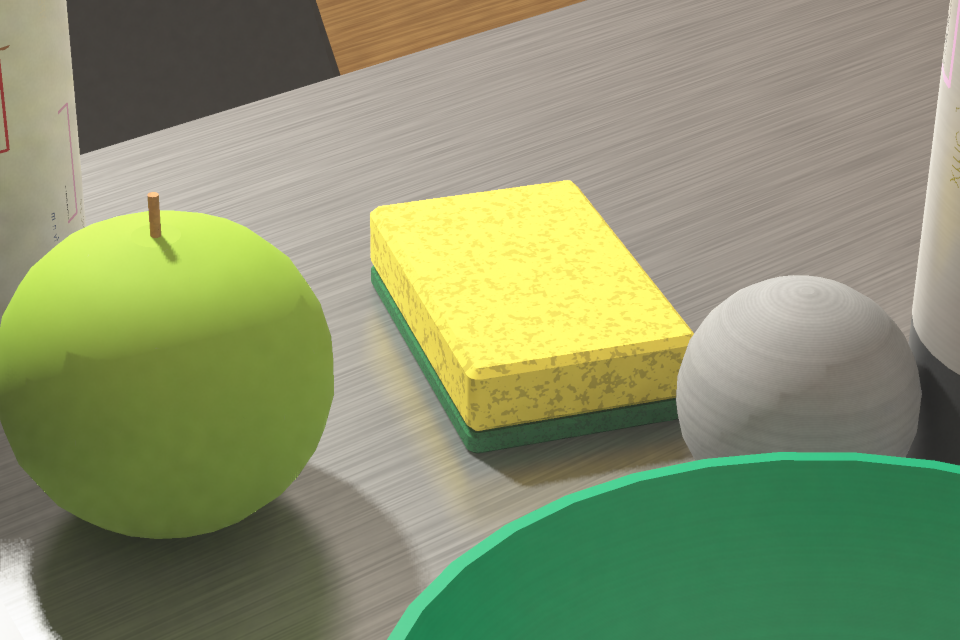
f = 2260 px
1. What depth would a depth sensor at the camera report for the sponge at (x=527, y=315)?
approximately 56.9 centimeters
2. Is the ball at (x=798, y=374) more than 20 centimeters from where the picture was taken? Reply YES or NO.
YES
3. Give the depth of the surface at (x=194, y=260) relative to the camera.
approximately 49.7 centimeters
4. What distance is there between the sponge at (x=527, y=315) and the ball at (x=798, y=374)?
approximately 9.1 centimeters
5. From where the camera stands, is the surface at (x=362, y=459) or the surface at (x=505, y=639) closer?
the surface at (x=505, y=639)
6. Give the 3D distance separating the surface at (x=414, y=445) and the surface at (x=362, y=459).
approximately 1.4 centimeters
